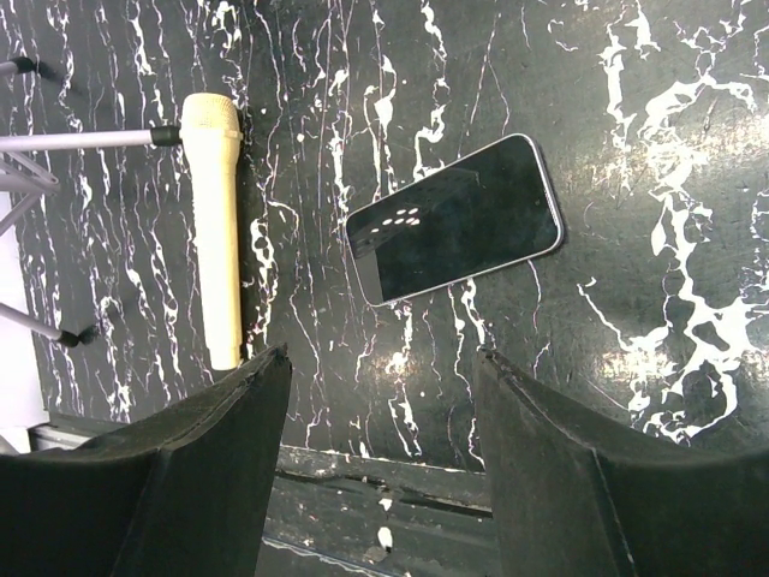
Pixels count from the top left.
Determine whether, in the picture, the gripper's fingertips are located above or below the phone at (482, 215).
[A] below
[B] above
[A] below
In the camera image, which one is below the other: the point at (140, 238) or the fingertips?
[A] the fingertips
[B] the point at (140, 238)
[A] the fingertips
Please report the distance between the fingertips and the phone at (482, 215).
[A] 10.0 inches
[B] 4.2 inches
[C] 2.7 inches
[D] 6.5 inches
[D] 6.5 inches
